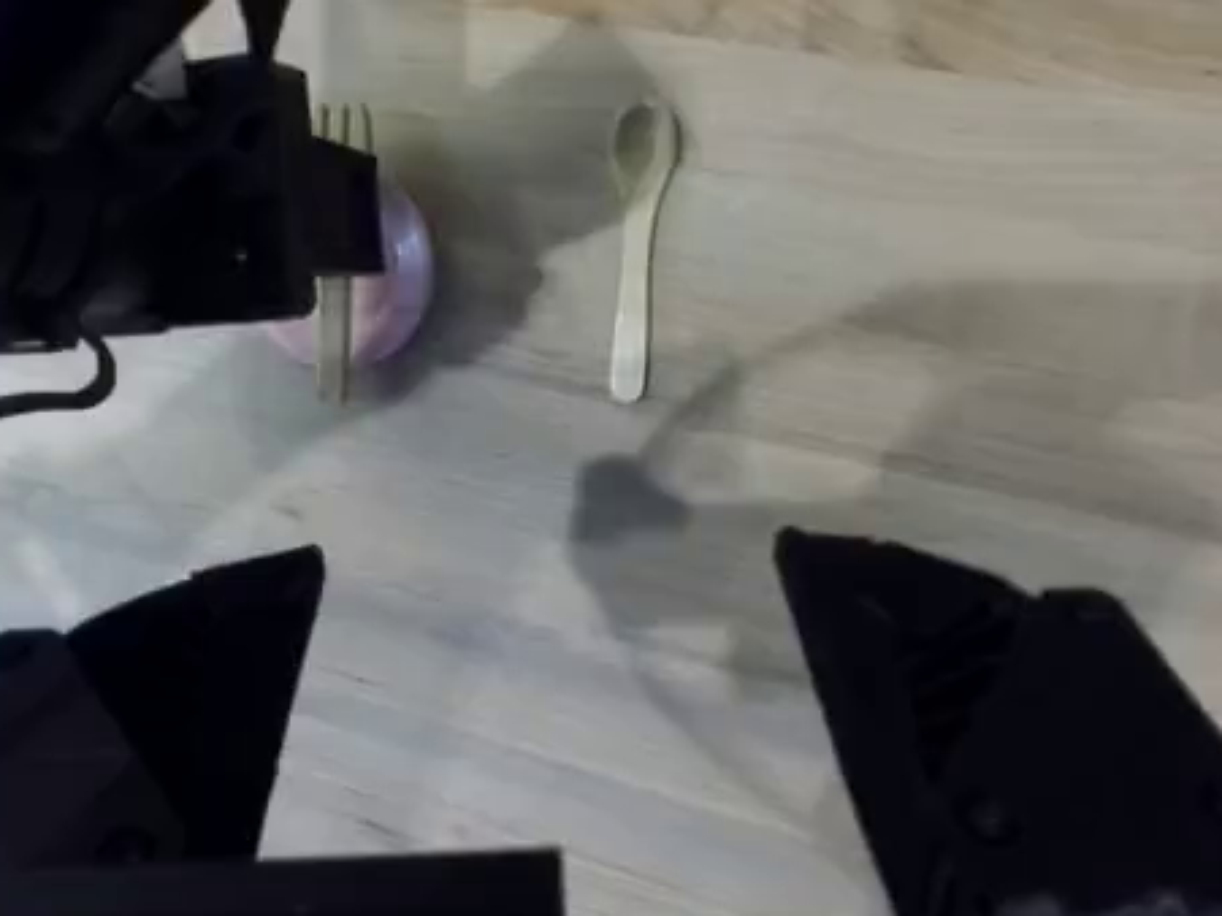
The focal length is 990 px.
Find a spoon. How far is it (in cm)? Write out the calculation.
Location: (643, 234)
Edges: (641, 400), (648, 102)
Apparent size = √((648 − 641)² + (400 − 102)²) = 298 px
Actual size ≈ 10.9 cm
Depth = focal length × actual size ÷ apparent size = 990 × 10.9 ÷ 298 = 36.2 cm
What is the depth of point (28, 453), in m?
0.450
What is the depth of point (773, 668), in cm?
37.5
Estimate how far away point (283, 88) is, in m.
0.248
